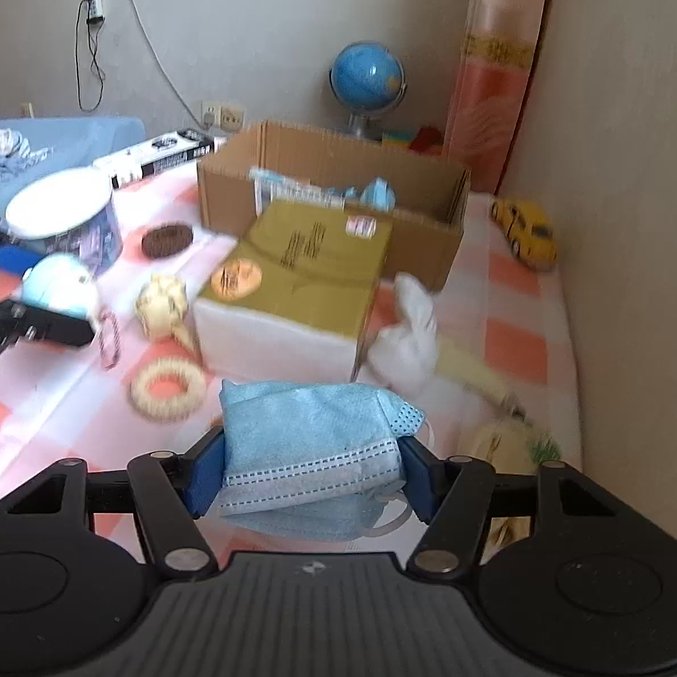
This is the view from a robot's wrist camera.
Does a push to the left in the image carry the yellow toy car away from or toward the blue face mask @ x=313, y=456?
Toward.

Pulled directly away from the camera, would the yellow toy car lead the way ahead of the blue face mask?
Yes.

Reading across the image the way English is read, which one comes later, the blue face mask or the yellow toy car?
The yellow toy car.

If a fog effect that thickens with distance were added to this image, which of the blue face mask or the yellow toy car would stay more clearly visible?
The blue face mask.

Compared with the yellow toy car, does the blue face mask have more room between it and the photo's bottom edge?
No.

